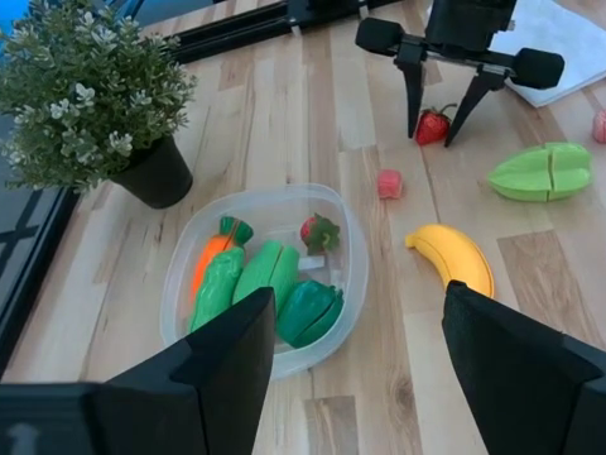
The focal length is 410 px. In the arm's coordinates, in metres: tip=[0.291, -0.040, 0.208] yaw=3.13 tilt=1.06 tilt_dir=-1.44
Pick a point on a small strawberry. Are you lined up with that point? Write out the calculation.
Small strawberry: at (318, 229)
Where the gripper would land if it went straight down: below the image
Gap right in the image ~ -0.053 m
Gap up in the image ~ 0.176 m
Image right, in the arm's axes = (cos(yaw), sin(yaw)) = (cos(3.13), sin(3.13)) = (-1.000, 0.012)
Image up, in the arm's axes = (-sin(yaw), cos(yaw)) = (-0.012, -1.000)
Move = gap right * image right + gap up * image up = -0.053 * (-1.000, 0.012) + 0.176 * (-0.012, -1.000) = (0.051, -0.177) m
Target = tip + move = (0.291, -0.040) + (0.051, -0.177) = (0.342, -0.217) m
Length of the move = sqrt(0.051**2 + (-0.177)**2) = 0.184 m
Lined up (within 0.02 m)? 0.184 >= 0.02, so no
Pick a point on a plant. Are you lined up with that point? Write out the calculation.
Plant: at (89, 82)
Where the gripper would land if it went straight down: below the image
Gap right in the image ~ -0.220 m
Gap up in the image ~ 0.261 m
Image right, in the arm's axes = (cos(yaw), sin(yaw)) = (cos(3.13), sin(3.13)) = (-1.000, 0.012)
Image up, in the arm's axes = (-sin(yaw), cos(yaw)) = (-0.012, -1.000)
Move = gap right * image right + gap up * image up = -0.220 * (-1.000, 0.012) + 0.261 * (-0.012, -1.000) = (0.217, -0.264) m
Target = tip + move = (0.291, -0.040) + (0.217, -0.264) = (0.508, -0.304) m
Length of the move = sqrt(0.217**2 + (-0.264)**2) = 0.342 m
Lined up (within 0.02 m)? 0.342 >= 0.02, so no
